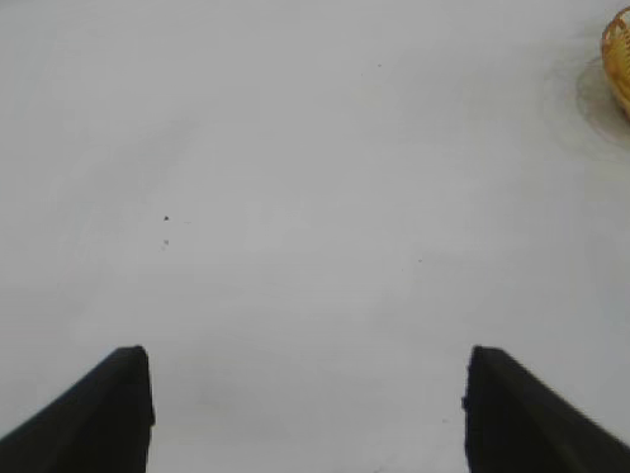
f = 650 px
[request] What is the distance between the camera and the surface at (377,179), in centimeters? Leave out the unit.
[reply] 44.7
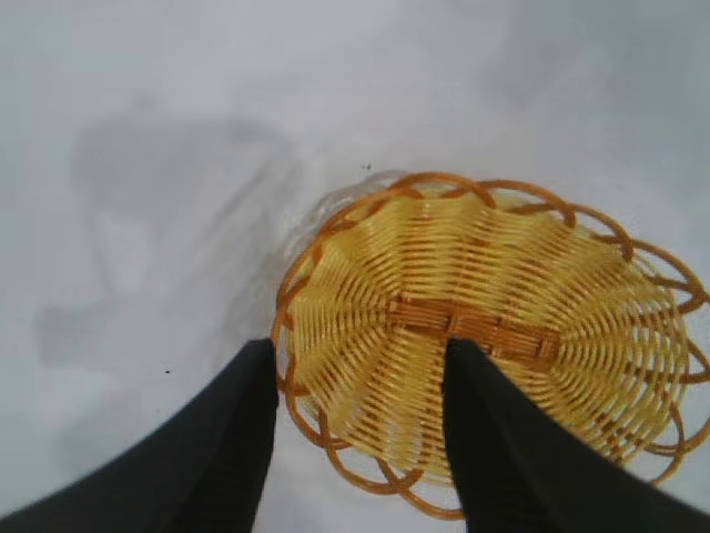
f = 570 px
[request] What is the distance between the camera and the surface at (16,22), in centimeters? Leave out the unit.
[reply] 22.4
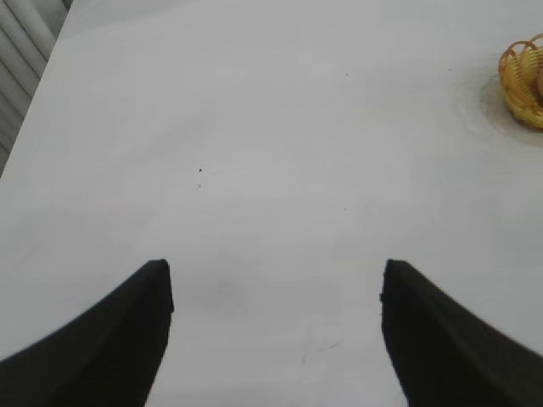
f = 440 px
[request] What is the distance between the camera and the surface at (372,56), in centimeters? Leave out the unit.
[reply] 52.7
